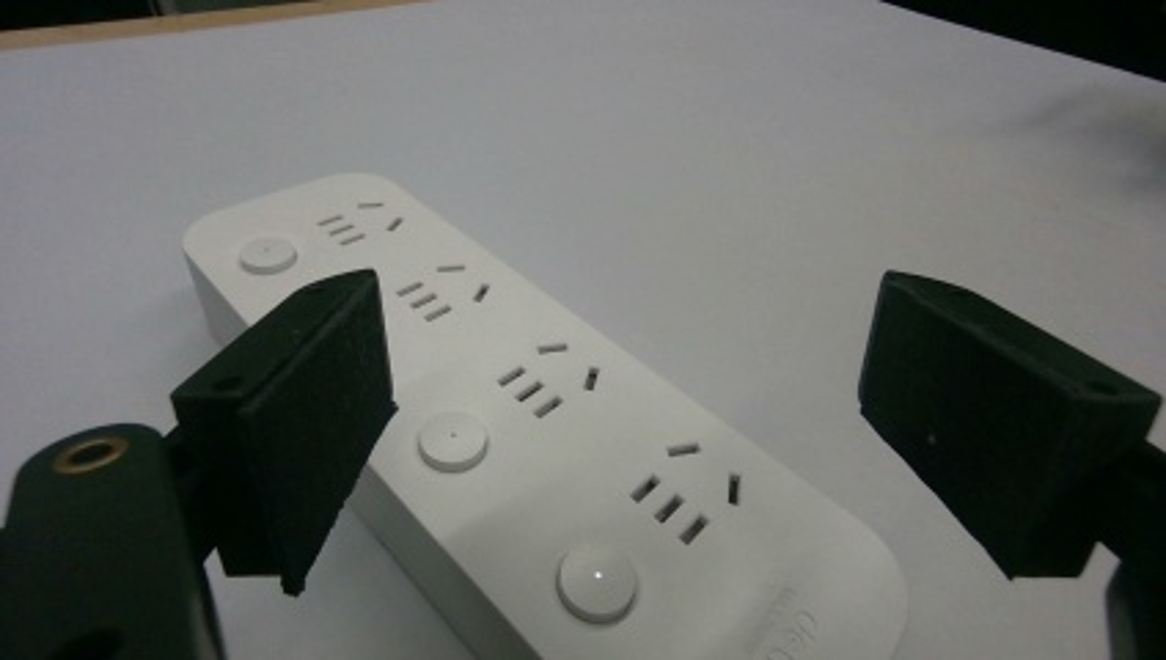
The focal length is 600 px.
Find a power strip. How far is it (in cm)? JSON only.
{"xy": [598, 529], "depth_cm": 11.9}
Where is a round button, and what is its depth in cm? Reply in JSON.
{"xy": [598, 570], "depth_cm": 11.1}
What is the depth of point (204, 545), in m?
0.068
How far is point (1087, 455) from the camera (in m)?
0.067
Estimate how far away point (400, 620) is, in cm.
13.1
